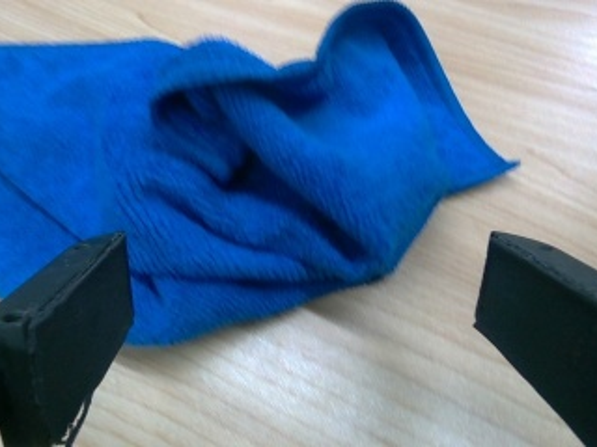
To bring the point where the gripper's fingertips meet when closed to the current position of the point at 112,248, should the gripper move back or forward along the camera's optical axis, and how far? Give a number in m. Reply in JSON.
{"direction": "back", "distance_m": 0.034}

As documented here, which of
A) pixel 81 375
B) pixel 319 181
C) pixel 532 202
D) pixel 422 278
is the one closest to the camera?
pixel 81 375

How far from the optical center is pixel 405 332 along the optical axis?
0.136 meters

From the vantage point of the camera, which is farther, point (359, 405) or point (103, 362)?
point (359, 405)

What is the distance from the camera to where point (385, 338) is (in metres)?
0.134

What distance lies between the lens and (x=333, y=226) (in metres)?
0.127

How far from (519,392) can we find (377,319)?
47 millimetres

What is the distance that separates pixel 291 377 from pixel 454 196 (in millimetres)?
97

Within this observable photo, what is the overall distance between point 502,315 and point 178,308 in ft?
0.280

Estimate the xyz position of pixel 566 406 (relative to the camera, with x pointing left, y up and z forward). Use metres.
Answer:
(-0.047, -0.032, 0.074)

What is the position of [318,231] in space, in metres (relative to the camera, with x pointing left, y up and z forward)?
(-0.006, -0.003, 0.126)

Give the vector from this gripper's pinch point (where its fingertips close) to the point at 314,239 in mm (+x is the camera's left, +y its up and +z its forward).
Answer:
(-4, 2, 13)

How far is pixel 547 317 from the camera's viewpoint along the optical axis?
77 millimetres

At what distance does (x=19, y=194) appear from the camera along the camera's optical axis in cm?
14.7

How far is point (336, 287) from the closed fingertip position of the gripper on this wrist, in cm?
3.2

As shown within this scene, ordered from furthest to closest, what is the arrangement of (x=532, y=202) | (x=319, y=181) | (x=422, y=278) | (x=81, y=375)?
(x=532, y=202) > (x=422, y=278) > (x=319, y=181) > (x=81, y=375)

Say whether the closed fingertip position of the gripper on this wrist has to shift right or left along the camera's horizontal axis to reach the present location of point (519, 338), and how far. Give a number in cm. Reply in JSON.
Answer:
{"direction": "right", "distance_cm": 4.3}

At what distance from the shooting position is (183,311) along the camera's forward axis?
120 mm

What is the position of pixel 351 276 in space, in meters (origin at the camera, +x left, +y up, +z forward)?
(-0.016, -0.017, 0.129)

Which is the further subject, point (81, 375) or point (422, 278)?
point (422, 278)

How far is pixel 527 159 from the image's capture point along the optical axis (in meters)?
0.181

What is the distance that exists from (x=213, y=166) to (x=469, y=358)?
10.2 centimetres

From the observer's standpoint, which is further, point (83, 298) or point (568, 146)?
point (568, 146)

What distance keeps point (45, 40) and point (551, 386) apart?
24.8cm

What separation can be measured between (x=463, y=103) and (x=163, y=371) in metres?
0.174

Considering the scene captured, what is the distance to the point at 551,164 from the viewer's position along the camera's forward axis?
181mm

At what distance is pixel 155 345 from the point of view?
117 mm
